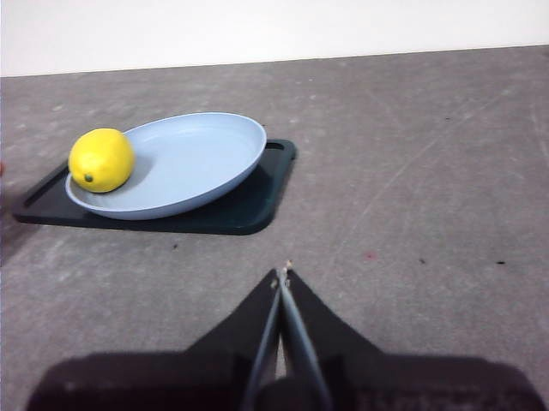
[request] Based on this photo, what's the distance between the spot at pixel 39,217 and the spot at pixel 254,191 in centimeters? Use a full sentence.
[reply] Measured point to point, the spot at pixel 39,217 and the spot at pixel 254,191 are 20.5 cm apart.
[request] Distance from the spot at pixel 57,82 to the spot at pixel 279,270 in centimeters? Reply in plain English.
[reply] Straight-line distance, the spot at pixel 279,270 to the spot at pixel 57,82: 72.8 cm.
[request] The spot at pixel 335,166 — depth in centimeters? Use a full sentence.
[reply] By my estimate, the spot at pixel 335,166 is 40.1 cm from the camera.
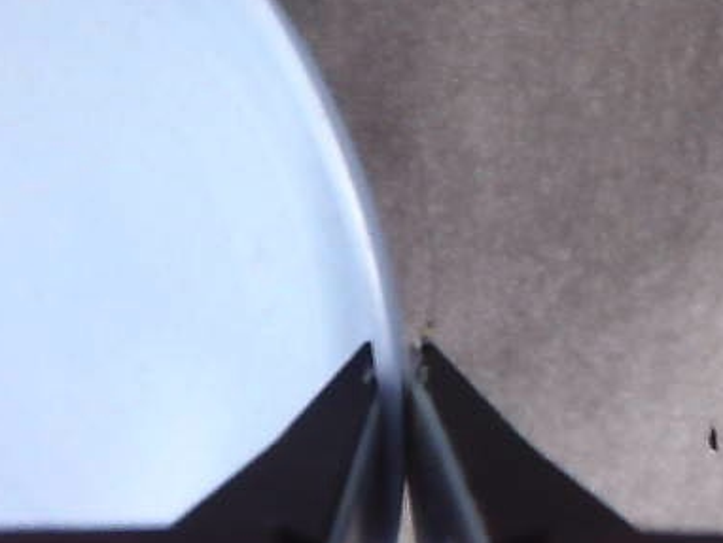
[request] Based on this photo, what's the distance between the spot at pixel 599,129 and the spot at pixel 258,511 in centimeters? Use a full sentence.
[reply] Measured point to point, the spot at pixel 599,129 and the spot at pixel 258,511 are 18.5 cm apart.
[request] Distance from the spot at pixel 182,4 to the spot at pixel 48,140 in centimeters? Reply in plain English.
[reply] Straight-line distance, the spot at pixel 48,140 to the spot at pixel 182,4: 4.9 cm.
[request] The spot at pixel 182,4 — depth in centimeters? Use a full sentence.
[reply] By my estimate, the spot at pixel 182,4 is 14.7 cm from the camera.
